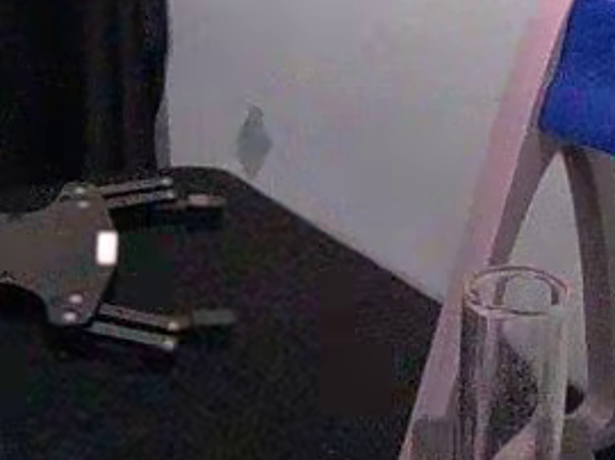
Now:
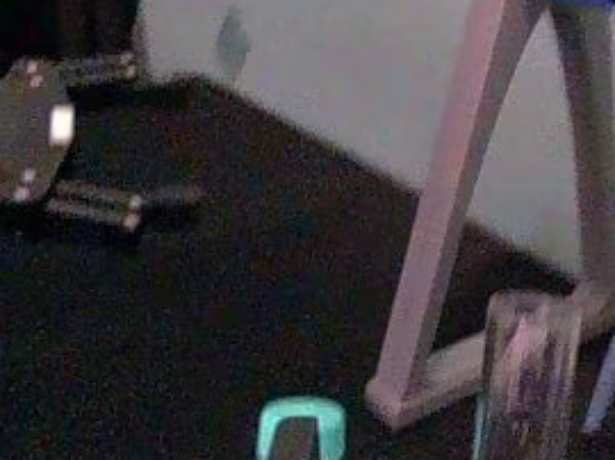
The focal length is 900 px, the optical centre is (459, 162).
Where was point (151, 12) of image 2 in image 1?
[172, 105]
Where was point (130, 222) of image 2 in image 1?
[169, 343]
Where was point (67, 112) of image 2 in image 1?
[111, 236]
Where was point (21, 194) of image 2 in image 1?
[69, 317]
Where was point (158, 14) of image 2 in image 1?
[182, 111]
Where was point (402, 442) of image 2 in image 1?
out of view
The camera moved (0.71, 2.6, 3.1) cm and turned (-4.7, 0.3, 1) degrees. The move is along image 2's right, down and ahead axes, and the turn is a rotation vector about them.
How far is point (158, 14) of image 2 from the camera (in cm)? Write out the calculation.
In image 1: (182, 111)
Lens distortion: small
With the camera's turn undone = (182, 111) rotated by (4.7, -0.3, -1) degrees = (173, 41)
Shift in y = 41 − 14 = 27 px
Pixels from centre = 41 − 162 = -121 px
Depth = (focal length × move down − pixels from centre × move ahead) / shift = (900 × 2.6 − (-121) × 3.1) / 27 = (2340 − (-375.1)) / 27 = 2715.1 / 27 = 100.6 cm
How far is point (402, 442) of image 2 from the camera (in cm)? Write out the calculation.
In image 1: out of view, so can't triangulate
Depth ≈ 41.6 cm
